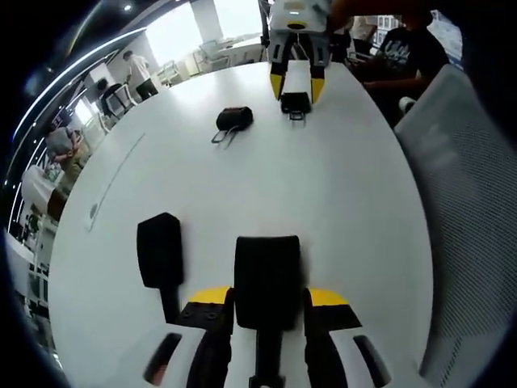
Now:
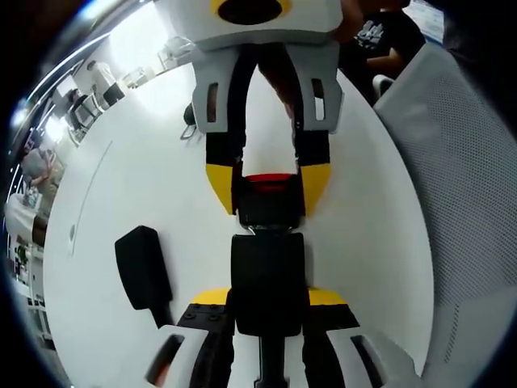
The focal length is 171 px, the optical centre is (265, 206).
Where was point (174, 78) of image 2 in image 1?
[208, 83]
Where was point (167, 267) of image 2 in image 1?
[183, 255]
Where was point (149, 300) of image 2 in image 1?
[160, 281]
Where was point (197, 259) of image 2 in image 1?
[213, 250]
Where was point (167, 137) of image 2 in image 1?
[199, 138]
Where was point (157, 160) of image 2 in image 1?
[187, 158]
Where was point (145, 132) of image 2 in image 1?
[178, 131]
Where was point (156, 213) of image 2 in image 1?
[180, 205]
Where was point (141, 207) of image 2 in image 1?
[167, 198]
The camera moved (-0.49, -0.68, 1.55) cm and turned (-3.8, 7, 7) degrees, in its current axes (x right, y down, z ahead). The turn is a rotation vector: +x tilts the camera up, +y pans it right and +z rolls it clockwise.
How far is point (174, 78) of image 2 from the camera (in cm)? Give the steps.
In image 1: (208, 83)
Lens distortion: too large to triangulate
Depth ≈ 35.2 cm
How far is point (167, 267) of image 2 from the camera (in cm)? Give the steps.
In image 1: (183, 255)
Lens distortion: too large to triangulate
Depth ≈ 13.7 cm
